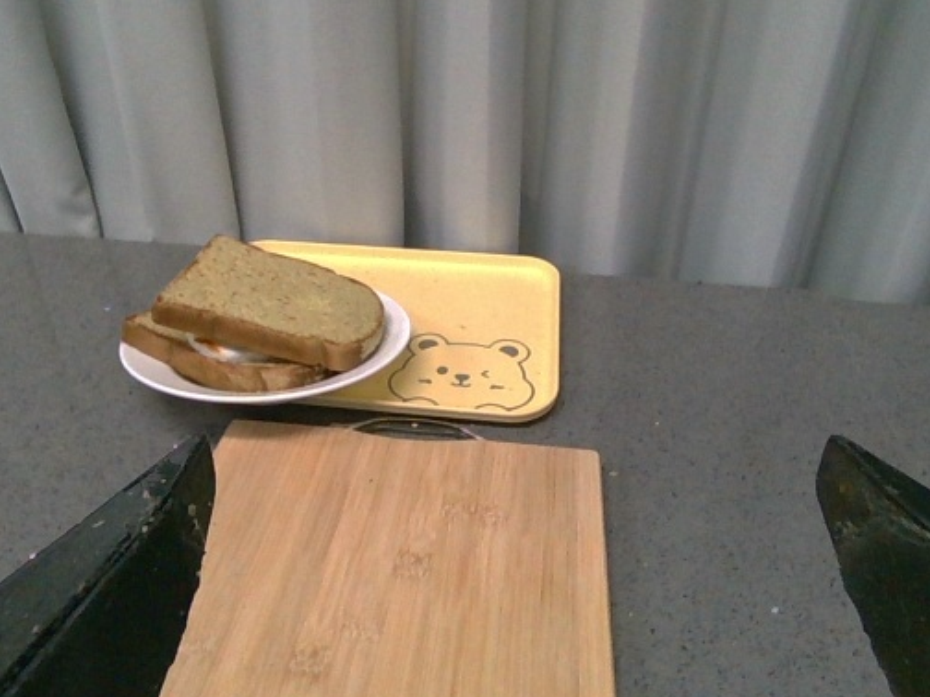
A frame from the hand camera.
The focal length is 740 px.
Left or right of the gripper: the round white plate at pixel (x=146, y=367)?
left
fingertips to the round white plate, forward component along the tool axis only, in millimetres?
317
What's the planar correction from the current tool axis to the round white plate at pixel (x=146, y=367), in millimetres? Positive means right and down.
-203, 218
